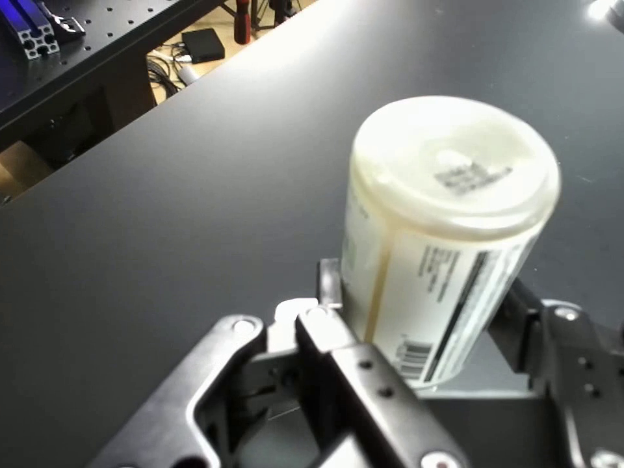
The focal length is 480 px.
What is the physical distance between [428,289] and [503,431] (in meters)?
0.041

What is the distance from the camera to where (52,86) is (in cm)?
46.8

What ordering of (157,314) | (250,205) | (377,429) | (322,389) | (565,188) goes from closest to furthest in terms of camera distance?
(377,429)
(322,389)
(157,314)
(250,205)
(565,188)

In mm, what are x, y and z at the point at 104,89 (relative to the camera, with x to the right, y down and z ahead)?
(-253, -177, 593)

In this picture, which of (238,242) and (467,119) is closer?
(467,119)

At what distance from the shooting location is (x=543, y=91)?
58.9cm

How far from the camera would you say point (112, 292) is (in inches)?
14.77

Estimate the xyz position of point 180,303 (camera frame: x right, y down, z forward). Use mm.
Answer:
(-103, 55, 379)

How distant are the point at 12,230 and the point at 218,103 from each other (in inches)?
8.64

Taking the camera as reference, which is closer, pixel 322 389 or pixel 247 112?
pixel 322 389

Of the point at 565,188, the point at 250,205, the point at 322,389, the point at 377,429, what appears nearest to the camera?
the point at 377,429

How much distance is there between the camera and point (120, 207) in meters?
0.414

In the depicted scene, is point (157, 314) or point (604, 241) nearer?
point (157, 314)

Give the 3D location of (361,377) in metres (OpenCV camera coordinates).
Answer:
(0.010, 0.028, 0.092)

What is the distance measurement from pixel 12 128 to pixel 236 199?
0.725 ft

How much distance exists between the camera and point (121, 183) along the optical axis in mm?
426

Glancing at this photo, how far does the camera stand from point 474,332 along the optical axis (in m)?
0.139

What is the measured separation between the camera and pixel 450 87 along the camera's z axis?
0.564m

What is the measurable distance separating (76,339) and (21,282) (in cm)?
6.5

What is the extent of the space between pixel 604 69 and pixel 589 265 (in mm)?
332

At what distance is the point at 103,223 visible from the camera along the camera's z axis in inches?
15.90

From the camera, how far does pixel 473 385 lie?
38.4 centimetres

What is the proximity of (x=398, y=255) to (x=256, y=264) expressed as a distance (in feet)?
0.982
